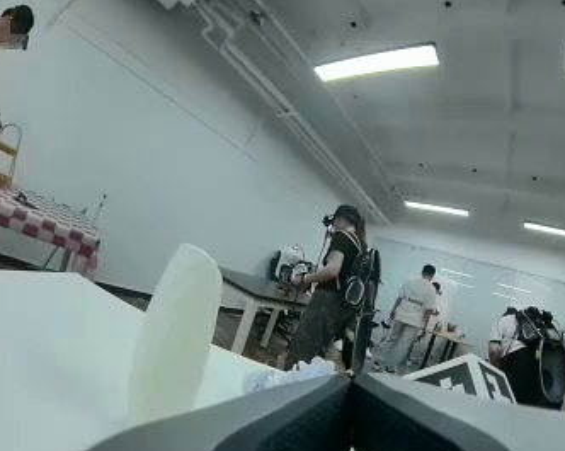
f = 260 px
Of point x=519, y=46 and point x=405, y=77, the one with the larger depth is point x=405, y=77.
